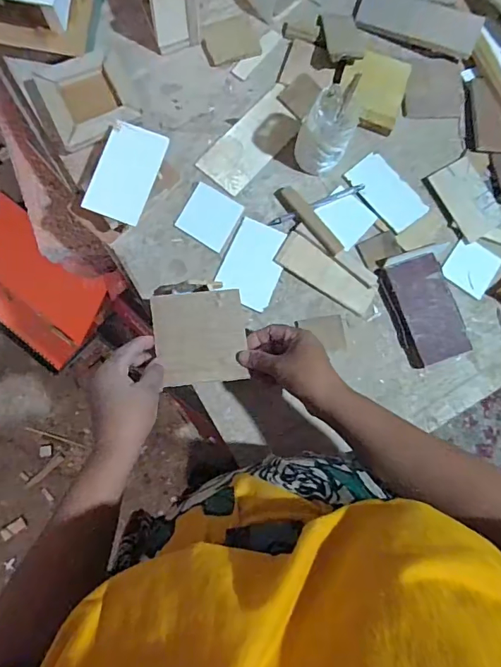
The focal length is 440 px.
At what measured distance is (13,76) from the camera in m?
0.579

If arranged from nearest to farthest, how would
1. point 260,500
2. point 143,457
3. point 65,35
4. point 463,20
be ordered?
point 260,500, point 65,35, point 463,20, point 143,457

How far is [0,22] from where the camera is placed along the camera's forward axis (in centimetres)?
55.6

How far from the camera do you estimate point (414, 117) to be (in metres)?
0.621

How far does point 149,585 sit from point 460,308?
512 millimetres

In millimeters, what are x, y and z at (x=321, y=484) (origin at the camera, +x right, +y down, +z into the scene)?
(58, 124, 364)

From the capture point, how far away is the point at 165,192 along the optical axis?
0.575 meters

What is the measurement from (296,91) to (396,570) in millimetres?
588

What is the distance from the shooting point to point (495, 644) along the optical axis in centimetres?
19.5

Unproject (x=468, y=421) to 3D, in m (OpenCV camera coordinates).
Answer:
(0.567, 0.231, 1.154)

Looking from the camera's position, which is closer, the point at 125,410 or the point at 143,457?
the point at 125,410

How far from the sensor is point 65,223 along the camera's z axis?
0.659 m

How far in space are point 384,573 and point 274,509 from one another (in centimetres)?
11.9

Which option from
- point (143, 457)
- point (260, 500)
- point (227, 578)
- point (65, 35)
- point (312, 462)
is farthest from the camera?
point (143, 457)

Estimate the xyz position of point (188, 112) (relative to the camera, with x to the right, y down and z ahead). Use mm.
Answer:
(-85, -300, 601)

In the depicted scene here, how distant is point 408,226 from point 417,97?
18.8 centimetres

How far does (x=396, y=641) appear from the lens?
200 millimetres

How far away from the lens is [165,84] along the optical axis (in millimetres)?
604

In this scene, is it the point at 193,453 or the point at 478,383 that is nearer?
the point at 478,383

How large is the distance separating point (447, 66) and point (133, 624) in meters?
0.738

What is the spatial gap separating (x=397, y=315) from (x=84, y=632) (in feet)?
1.561

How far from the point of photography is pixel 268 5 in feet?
1.962

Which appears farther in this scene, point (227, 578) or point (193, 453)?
point (193, 453)
